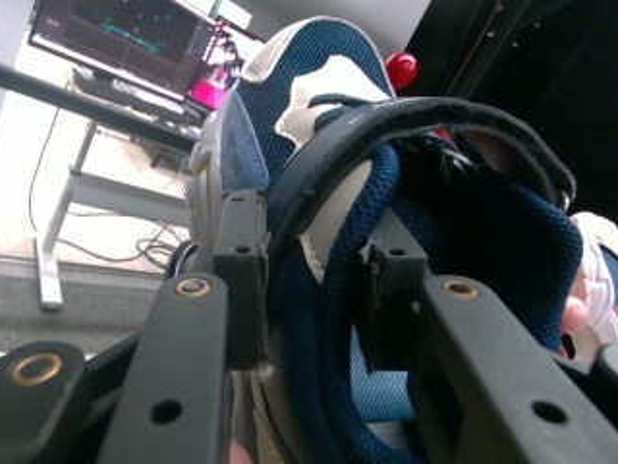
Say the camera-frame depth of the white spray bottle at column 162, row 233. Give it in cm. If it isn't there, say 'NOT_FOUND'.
NOT_FOUND
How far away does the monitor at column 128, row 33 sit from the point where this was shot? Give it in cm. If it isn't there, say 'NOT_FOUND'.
The monitor at column 128, row 33 sits about 143.2 cm away.
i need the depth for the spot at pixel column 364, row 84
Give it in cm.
Looks like 18.0 cm.
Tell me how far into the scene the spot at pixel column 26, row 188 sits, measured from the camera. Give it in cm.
The depth is 168.1 cm.
